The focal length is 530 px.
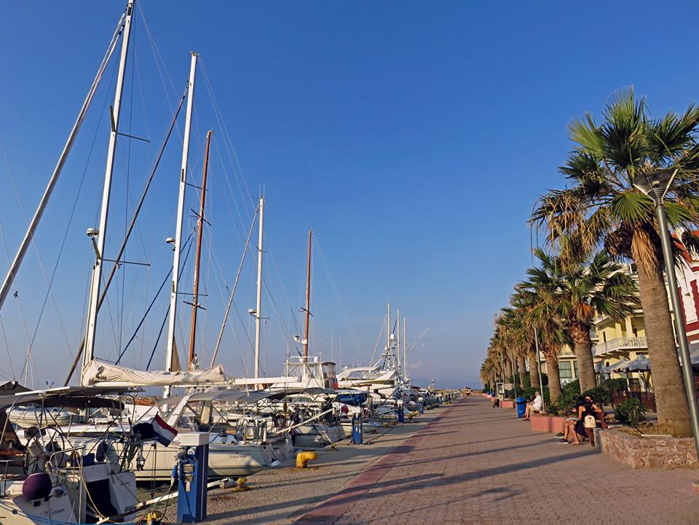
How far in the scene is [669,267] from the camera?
9258 mm

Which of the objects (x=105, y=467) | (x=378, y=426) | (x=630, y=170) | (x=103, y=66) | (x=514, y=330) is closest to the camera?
(x=105, y=467)

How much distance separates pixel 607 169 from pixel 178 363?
56.7 ft

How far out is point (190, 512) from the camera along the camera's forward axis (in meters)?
9.07

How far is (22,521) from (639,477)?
11672 mm

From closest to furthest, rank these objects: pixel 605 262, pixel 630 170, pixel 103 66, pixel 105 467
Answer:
pixel 105 467 → pixel 630 170 → pixel 103 66 → pixel 605 262

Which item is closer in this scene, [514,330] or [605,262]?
[605,262]

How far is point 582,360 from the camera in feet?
76.7

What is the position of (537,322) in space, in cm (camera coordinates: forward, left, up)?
(2681, -947, -302)

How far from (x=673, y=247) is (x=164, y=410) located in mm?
16818

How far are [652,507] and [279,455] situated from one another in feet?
34.6

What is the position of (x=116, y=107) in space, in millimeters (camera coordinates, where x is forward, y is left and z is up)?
(20078, 8789, 5827)

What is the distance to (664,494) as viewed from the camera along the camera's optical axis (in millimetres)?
9734

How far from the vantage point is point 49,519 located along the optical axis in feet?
26.8

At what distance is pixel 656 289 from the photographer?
13.8 m

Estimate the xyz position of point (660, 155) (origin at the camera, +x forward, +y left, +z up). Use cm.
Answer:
(1420, -827, 284)

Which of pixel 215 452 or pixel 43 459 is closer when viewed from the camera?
pixel 43 459

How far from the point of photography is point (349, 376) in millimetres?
51125

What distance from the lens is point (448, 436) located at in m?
23.8

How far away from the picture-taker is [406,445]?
20359mm

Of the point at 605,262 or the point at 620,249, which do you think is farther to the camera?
the point at 605,262

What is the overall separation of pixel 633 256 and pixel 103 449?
14.0 metres

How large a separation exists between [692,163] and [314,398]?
839 inches
